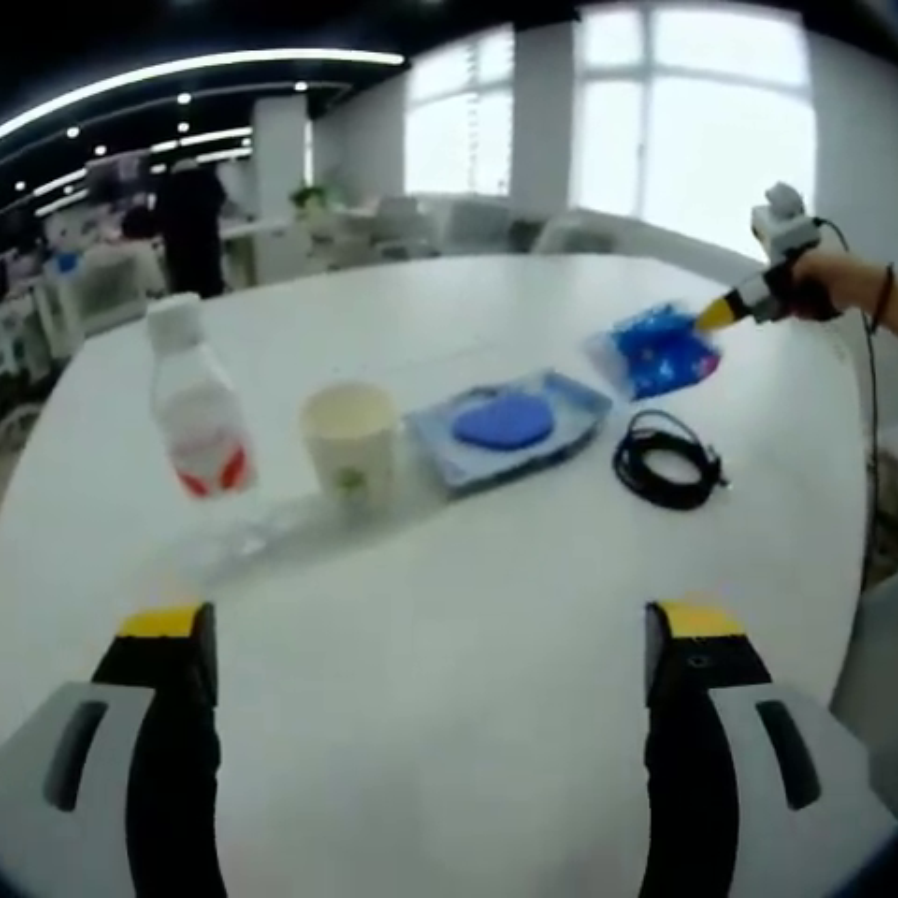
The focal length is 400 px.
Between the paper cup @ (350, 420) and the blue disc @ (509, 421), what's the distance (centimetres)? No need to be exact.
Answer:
17 cm
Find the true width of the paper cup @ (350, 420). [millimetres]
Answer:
55 mm
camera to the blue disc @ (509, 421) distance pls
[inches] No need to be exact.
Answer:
15 in
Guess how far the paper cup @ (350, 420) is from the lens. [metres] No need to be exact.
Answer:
0.25 m
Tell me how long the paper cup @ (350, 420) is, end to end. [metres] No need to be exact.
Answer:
0.09 m
